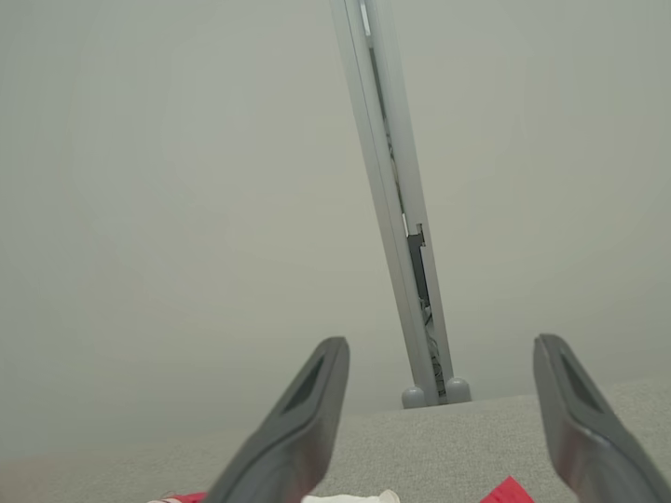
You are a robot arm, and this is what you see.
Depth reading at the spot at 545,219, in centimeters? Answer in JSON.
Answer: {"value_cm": 62.4}
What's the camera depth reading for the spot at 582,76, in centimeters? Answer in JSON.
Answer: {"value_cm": 57.4}
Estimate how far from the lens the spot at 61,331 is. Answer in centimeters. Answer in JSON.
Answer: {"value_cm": 85.6}
